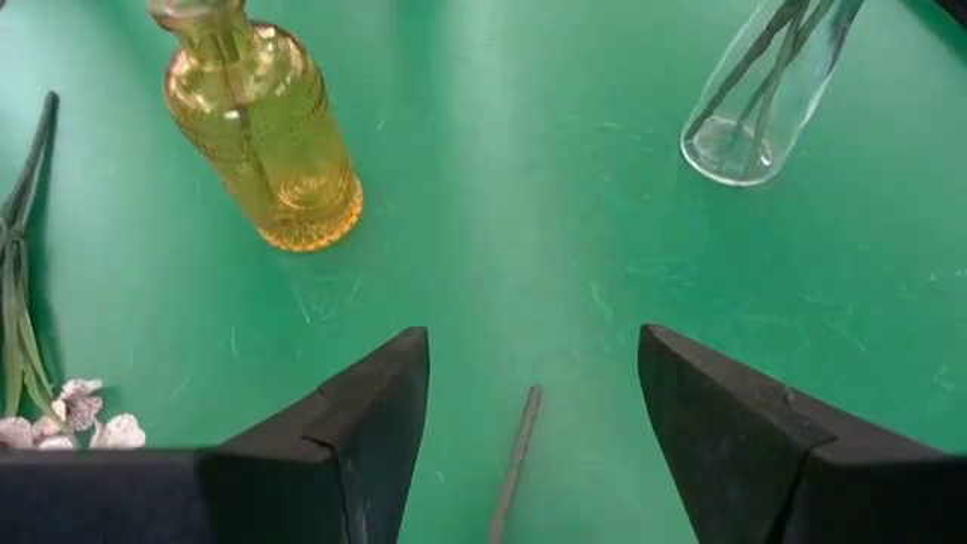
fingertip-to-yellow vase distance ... 15.8 centimeters.
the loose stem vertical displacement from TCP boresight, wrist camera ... 9.4 centimeters down.
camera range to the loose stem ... 20.9 centimeters.
